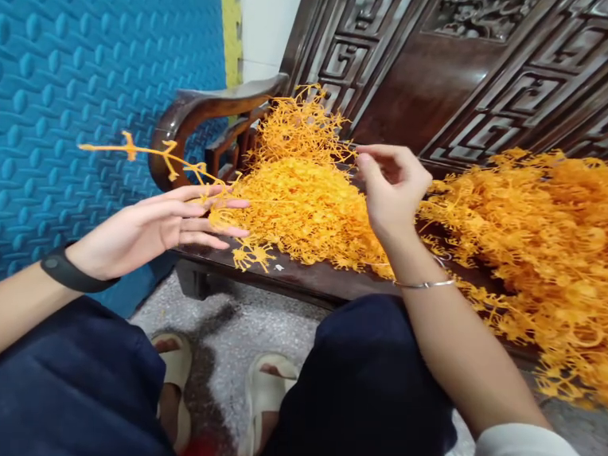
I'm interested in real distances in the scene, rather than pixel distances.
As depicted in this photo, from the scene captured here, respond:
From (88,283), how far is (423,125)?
72.6cm

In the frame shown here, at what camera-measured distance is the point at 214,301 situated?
643mm

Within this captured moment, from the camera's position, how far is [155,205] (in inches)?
6.29

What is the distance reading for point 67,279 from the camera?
0.140 meters

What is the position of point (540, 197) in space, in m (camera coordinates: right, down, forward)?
(0.382, -0.071, 0.519)

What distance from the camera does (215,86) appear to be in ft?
1.570

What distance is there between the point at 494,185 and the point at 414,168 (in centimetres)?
34.0

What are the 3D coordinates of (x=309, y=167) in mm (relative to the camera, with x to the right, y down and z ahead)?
(8, -147, 465)

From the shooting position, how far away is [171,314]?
0.588m

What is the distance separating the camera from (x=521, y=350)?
456 millimetres

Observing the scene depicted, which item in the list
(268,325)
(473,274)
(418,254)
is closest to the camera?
(418,254)

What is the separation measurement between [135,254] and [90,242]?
38 mm

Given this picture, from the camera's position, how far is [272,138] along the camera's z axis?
19.55 inches

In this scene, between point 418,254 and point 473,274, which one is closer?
point 418,254

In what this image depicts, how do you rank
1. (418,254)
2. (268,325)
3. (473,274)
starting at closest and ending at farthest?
1. (418,254)
2. (473,274)
3. (268,325)

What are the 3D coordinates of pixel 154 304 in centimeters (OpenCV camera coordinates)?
(-37.9, 26.1, 58.5)

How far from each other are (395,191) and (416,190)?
18 millimetres

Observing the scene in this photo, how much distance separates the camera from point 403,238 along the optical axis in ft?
0.900

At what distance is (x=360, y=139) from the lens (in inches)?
26.27

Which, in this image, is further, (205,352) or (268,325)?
(268,325)

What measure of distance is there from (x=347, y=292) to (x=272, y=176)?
273 millimetres

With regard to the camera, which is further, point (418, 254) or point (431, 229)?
point (431, 229)

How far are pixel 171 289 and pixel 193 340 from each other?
6.86 inches
